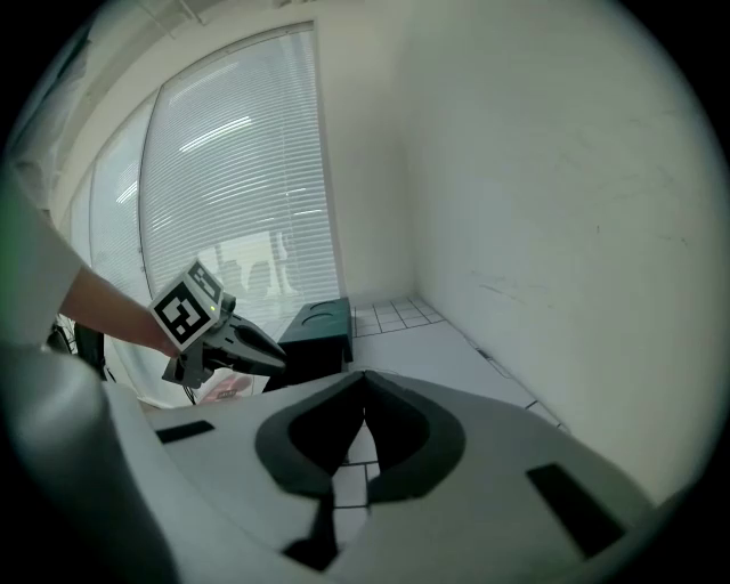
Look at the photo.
Which one is closer up, point column 371, row 322 or point column 380, row 286? Format: JSON
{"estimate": "point column 371, row 322"}
distance from camera to point column 207, row 248? I need it in centimetres. Format: JSON
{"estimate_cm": 57.4}
How far into the scene is point column 510, row 306, counting from the camera? I need it in centimetres. Format: JSON
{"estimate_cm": 22.7}
Which one is closer up, point column 438, row 145 or point column 343, row 189? Format: JSON
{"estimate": "point column 438, row 145"}
